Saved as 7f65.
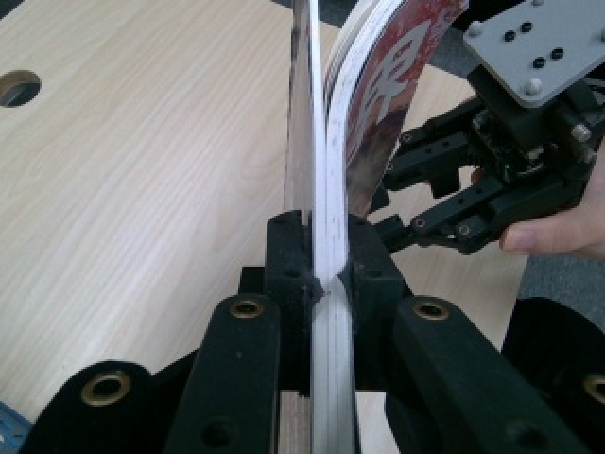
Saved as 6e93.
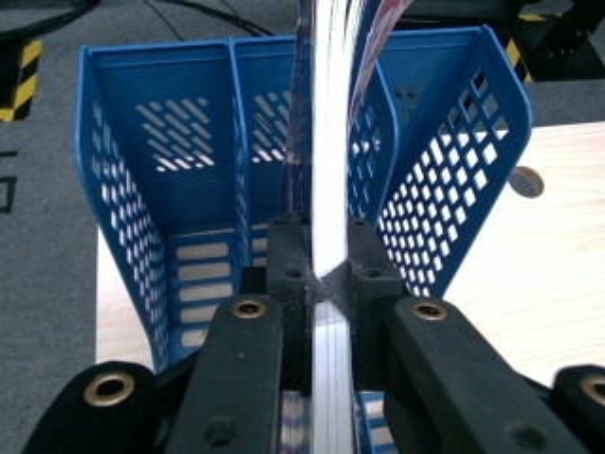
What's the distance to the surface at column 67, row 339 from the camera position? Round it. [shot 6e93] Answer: 1.00 m.
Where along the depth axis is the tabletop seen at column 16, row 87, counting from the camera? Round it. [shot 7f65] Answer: Roughly 0.42 m.
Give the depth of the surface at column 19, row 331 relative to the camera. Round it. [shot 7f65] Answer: That's 0.31 m.
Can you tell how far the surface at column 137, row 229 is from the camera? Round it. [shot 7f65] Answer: Looks like 0.35 m.
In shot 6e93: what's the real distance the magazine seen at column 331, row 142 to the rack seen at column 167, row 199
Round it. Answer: ~0.33 m
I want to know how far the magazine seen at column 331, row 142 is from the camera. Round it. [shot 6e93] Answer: Its depth is about 0.09 m.
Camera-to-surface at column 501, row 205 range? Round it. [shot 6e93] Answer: Looks like 0.55 m.
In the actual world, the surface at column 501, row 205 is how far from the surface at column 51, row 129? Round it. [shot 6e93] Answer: Looks like 1.30 m.
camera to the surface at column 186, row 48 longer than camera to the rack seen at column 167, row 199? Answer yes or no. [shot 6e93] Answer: No.
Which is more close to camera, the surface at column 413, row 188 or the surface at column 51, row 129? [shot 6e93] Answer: The surface at column 413, row 188 sits closer.
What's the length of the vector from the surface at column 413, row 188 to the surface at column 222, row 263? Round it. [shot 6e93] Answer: It's about 0.22 m.
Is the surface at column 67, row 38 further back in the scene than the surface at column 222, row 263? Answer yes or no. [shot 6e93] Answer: Yes.
